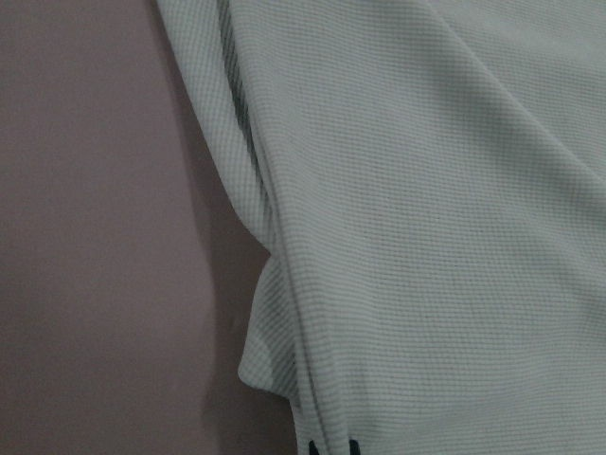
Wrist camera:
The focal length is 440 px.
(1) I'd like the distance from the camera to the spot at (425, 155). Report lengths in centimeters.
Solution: around 18.0 cm
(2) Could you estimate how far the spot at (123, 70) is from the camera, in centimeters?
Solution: around 16.4 cm
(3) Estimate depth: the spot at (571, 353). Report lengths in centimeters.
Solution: around 19.1 cm
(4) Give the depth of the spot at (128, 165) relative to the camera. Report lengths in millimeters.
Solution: around 161 mm
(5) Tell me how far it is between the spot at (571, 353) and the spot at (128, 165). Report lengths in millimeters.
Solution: around 199 mm
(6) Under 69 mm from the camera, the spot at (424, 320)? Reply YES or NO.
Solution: NO
